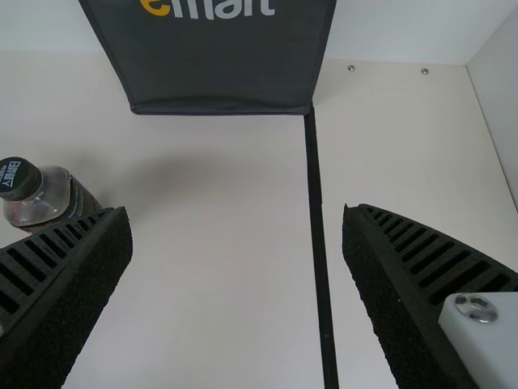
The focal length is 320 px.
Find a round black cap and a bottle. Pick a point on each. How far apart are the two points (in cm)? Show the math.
Round black cap: at (20, 177), depth ≈ 28.9 cm
Bottle: at (44, 196), depth ≈ 31.6 cm
Gap in the image plane ≈ 1.8 cm
Depth gap = 31.6 − 28.9 = 2.7 cm
Total distance = √(gap in the image plane² + depth gap²) = √(1.8² + 2.7²) = 3.2 cm
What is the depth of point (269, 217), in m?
0.461
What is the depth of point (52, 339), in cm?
6.9
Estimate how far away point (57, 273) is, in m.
0.078
